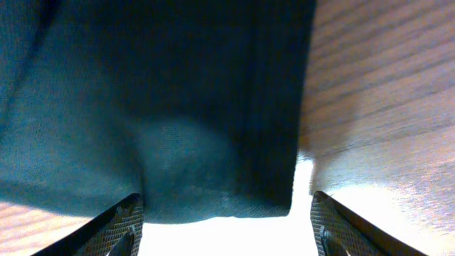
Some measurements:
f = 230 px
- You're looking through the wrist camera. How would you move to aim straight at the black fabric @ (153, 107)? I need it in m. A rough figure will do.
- 0.03 m left, then 0.04 m up
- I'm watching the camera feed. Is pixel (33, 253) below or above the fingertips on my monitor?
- below
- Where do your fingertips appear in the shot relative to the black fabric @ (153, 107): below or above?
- below
